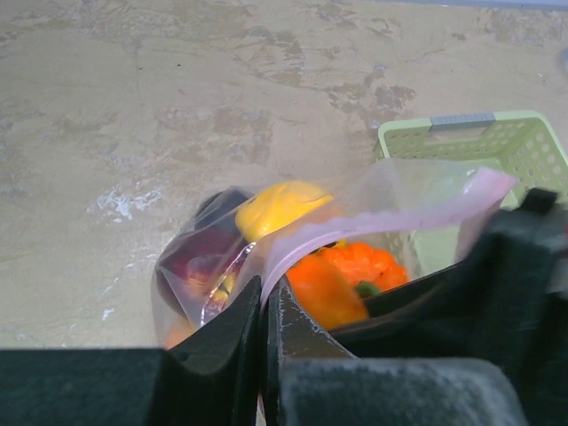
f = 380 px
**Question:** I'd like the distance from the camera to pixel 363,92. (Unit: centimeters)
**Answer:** Depth: 51.9 centimeters.

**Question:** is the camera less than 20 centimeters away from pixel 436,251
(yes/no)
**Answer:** No.

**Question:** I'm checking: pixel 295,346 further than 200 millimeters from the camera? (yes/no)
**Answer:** No.

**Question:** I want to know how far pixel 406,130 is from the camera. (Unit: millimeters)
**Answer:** Looks like 405 millimeters.

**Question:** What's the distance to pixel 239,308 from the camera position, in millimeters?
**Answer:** 103 millimeters or so.

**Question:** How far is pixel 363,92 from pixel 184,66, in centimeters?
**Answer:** Somewhere around 24.2 centimeters.

